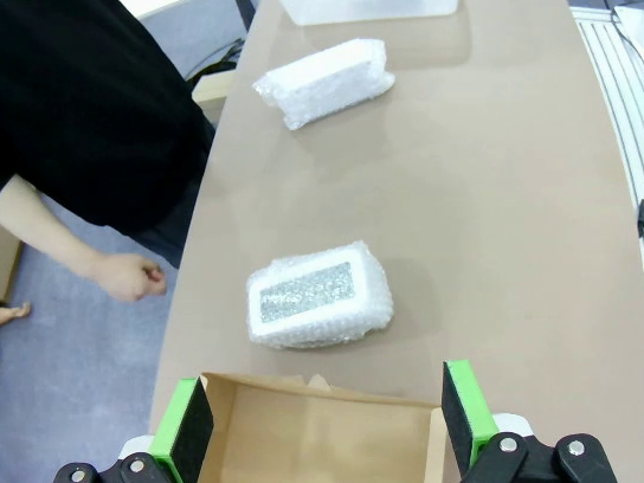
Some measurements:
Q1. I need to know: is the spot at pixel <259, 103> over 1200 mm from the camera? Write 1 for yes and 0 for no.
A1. 0

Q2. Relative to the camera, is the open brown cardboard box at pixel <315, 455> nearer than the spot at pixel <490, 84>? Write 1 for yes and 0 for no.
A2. 1

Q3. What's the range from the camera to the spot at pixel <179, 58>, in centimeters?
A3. 227.9 cm

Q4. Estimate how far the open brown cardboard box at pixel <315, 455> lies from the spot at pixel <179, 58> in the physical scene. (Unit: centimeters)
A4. 241.5 cm

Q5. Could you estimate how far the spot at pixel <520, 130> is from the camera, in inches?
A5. 20.5 in

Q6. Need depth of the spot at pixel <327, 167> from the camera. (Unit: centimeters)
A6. 57.5 cm

